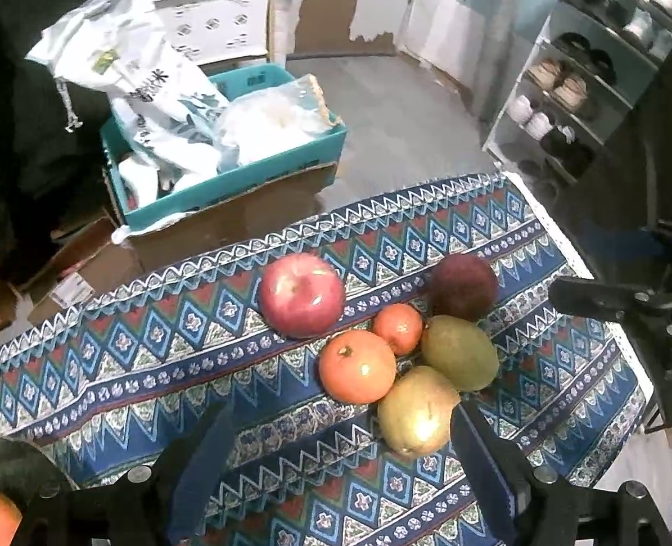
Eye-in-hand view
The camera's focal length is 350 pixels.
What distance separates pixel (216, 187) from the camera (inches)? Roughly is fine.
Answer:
17
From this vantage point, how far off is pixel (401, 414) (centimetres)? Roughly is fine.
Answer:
24
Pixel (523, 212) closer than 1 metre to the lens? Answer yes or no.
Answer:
yes
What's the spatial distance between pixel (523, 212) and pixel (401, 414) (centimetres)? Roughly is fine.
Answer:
35
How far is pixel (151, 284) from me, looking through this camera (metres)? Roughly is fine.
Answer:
0.30
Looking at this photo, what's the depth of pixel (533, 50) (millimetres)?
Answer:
806
